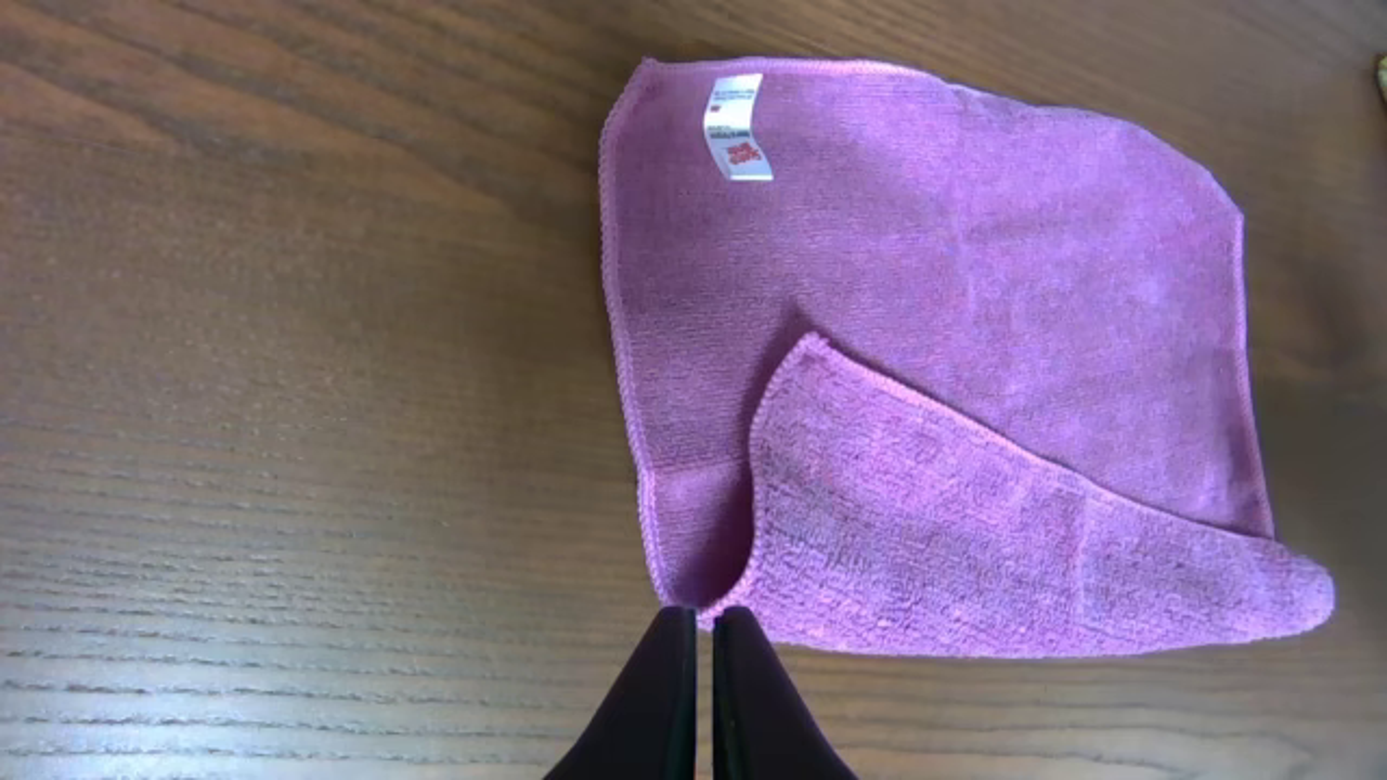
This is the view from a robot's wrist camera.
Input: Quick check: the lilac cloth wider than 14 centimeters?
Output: Yes
